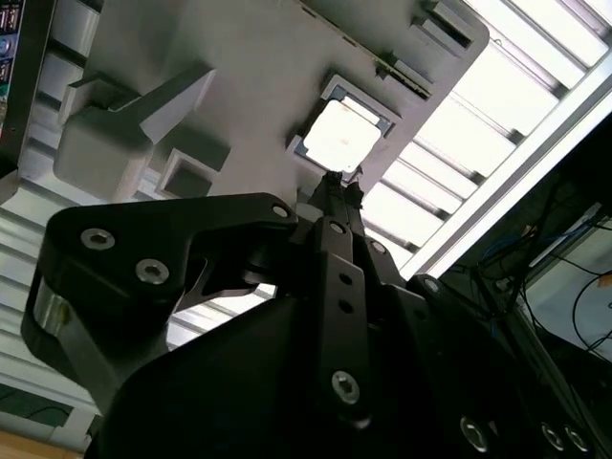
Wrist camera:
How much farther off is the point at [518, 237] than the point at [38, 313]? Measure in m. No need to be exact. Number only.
1.21
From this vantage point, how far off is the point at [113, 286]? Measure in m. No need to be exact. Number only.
0.07
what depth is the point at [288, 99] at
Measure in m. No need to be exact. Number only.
0.26
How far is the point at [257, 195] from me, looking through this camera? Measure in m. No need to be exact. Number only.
0.12
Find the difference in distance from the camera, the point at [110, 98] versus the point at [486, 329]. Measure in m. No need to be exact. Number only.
0.15
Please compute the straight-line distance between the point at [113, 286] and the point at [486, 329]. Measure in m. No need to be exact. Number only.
0.10
